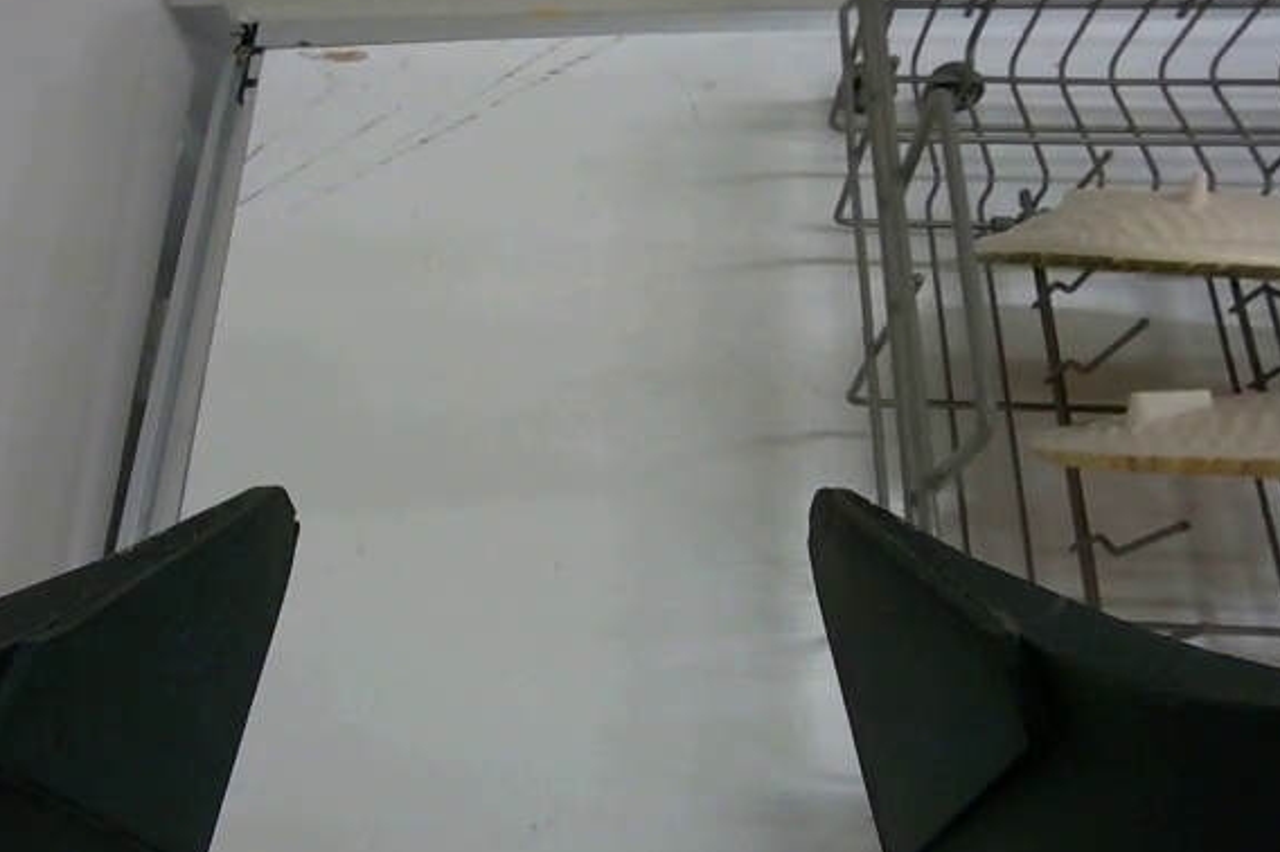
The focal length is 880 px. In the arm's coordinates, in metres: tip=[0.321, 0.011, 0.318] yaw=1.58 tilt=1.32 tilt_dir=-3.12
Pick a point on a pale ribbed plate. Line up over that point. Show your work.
Pale ribbed plate: pixel (1254, 433)
Going straight down, the gripper lands at: (612, 710)
Error right in the image: about 0.222 m
Error up in the image: about 0.066 m
Image right, in the arm's axes = (cos(yaw), sin(yaw)) = (cos(1.58), sin(1.58)) = (-0.009, 1.000)
Image up, in the arm's axes = (-sin(yaw), cos(yaw)) = (-1.000, -0.009)
Move = error right * image right + error up * image up = 0.222 * (-0.009, 1.000) + 0.066 * (-1.000, -0.009) = (-0.068, 0.221) m
Target = tip + move = (0.321, 0.011) + (-0.068, 0.221) = (0.253, 0.232) m
Distance to move = sqrt((-0.068)^2 + 0.221^2) = 0.231 m
Lined up before the move (within 0.02 m)? 0.231 >= 0.02, so no
